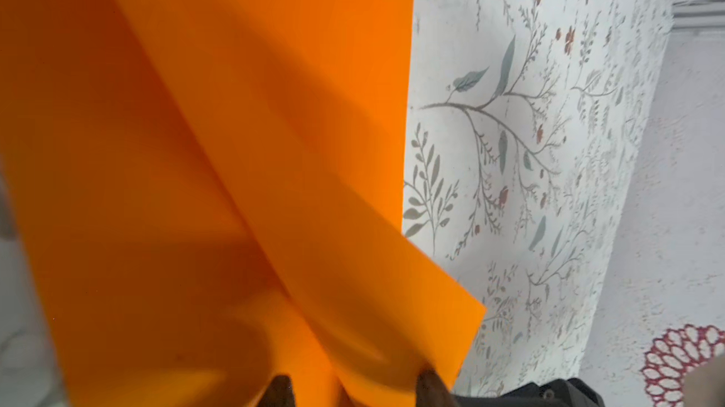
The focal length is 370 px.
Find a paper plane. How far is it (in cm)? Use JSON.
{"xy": [180, 128], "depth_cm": 7.1}
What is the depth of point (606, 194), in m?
0.47
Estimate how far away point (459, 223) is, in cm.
17.3
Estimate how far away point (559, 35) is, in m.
0.22
